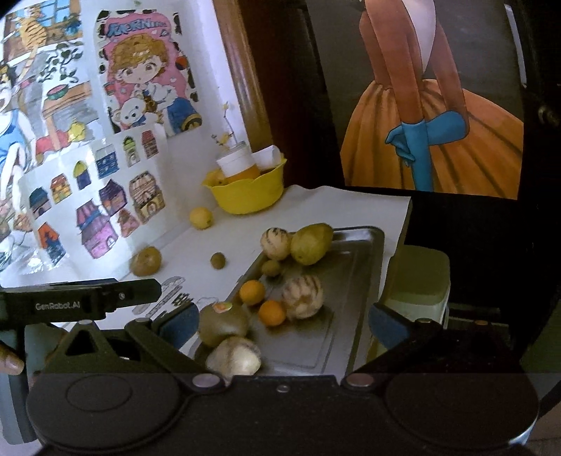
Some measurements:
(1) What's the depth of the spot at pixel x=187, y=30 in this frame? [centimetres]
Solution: 50.6 centimetres.
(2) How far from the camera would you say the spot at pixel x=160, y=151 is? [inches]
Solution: 21.1 inches.
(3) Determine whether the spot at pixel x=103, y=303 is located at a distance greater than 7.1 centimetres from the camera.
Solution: Yes.
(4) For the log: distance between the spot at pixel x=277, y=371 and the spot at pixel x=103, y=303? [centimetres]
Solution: 18.9 centimetres.
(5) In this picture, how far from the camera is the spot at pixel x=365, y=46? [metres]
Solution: 0.565 metres.
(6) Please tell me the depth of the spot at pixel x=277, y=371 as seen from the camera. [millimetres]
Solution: 257 millimetres.
